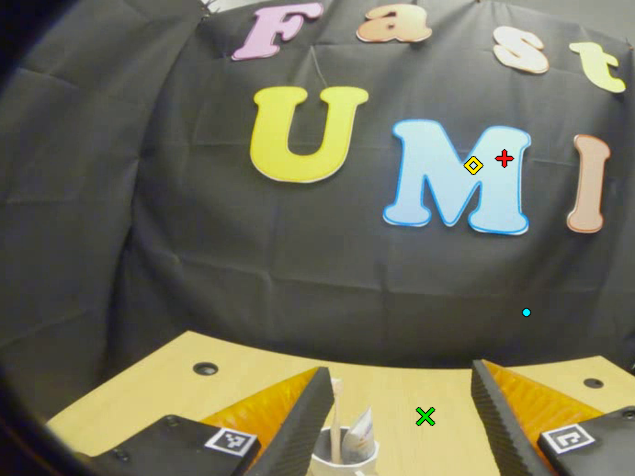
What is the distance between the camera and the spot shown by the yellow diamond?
about 28.5 inches
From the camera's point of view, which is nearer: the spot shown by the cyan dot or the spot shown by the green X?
the spot shown by the green X
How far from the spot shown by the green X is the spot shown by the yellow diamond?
about 29.2 inches
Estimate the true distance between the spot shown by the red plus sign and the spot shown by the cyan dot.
about 21.4 inches
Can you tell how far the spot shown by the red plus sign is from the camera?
about 27.1 inches
